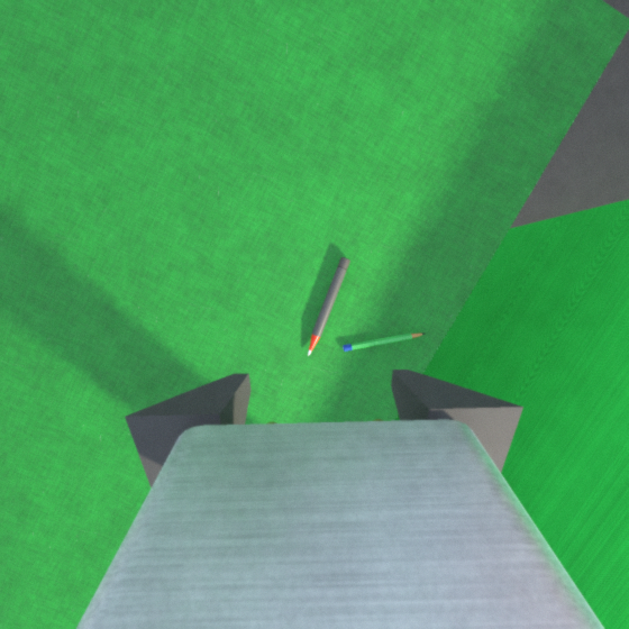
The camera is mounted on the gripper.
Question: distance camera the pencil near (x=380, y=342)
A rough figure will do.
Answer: ~16 inches.

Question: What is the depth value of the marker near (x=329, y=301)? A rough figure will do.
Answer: ~15 inches.

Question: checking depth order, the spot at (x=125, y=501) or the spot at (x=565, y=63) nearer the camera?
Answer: The spot at (x=565, y=63).

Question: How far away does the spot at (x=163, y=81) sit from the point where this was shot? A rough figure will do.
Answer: ~14 inches.

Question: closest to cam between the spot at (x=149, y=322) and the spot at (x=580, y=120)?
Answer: The spot at (x=149, y=322).

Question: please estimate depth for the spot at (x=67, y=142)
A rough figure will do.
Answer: ~15 inches.

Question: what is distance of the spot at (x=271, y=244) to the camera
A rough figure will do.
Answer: ~15 inches.

